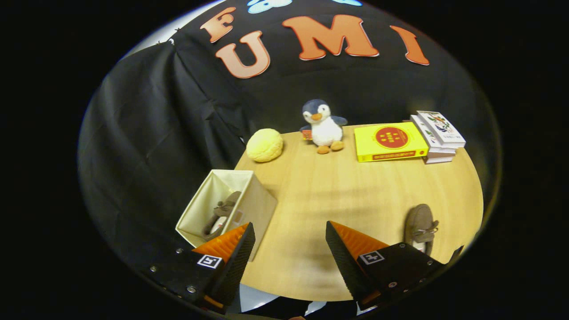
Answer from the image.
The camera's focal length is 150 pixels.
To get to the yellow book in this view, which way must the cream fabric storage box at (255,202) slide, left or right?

Right

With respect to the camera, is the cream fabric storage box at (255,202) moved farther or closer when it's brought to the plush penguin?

Farther

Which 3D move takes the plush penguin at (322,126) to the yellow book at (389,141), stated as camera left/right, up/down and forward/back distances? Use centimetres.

22.8 cm to the right, 6.6 cm down and 8.8 cm back

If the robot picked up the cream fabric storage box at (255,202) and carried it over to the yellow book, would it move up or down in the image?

Up

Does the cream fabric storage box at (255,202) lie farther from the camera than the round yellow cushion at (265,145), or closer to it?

Closer

